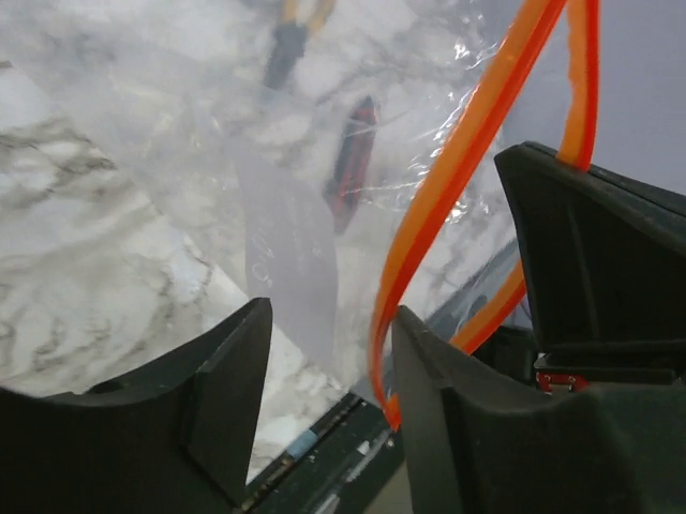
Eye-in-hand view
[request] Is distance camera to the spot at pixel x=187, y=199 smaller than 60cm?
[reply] Yes
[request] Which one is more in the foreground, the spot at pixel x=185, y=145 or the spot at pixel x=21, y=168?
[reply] Closer: the spot at pixel x=21, y=168
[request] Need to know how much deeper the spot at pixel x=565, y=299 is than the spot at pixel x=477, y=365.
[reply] 6.9cm behind.
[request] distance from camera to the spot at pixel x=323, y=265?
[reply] I'd estimate 44.3cm.
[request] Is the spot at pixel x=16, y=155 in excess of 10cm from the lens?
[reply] Yes
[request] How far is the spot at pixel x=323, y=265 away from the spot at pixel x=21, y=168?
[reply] 26.3cm
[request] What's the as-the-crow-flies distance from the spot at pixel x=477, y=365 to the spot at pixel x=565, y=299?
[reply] Around 8.8cm.
